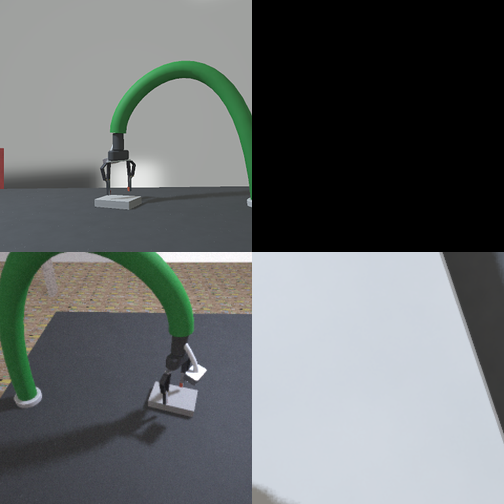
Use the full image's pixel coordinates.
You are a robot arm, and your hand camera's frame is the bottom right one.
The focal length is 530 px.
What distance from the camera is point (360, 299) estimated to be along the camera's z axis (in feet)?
0.413

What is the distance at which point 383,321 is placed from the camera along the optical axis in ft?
0.416

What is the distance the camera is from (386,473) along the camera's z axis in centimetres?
13.5

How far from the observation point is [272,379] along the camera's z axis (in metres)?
0.131

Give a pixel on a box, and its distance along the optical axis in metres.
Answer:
(301, 416), 0.133 metres

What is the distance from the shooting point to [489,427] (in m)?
0.131

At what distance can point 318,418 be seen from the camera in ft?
0.436

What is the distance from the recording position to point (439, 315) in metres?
0.126

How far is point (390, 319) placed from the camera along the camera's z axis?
12.7 cm
